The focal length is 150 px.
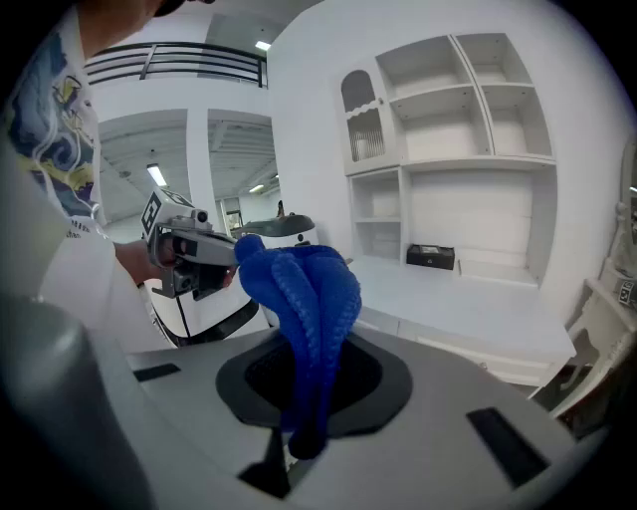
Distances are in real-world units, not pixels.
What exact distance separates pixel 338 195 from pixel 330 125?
0.582 m

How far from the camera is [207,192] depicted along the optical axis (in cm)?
114.0

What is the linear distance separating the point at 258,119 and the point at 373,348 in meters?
2.223

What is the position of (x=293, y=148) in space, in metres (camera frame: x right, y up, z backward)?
(-0.262, 1.020, -1.332)

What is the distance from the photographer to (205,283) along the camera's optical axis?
0.202m

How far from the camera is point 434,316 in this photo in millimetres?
401

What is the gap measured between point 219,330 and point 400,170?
1.125 metres

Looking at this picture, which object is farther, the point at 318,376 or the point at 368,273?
the point at 368,273

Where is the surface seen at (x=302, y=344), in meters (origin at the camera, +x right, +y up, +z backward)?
(-0.009, -0.048, -0.070)

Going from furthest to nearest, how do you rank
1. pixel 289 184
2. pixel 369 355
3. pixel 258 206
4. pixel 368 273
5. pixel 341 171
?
pixel 258 206, pixel 289 184, pixel 341 171, pixel 368 273, pixel 369 355

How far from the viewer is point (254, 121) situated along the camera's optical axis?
1.405 metres

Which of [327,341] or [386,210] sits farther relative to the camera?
[386,210]

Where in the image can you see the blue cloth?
(304,299)

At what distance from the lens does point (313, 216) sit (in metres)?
1.388

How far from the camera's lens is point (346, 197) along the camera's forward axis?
43.14 inches

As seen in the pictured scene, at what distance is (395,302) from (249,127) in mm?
2522

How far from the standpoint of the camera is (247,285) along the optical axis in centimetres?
8.6

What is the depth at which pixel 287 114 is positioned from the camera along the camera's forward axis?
48.90 inches
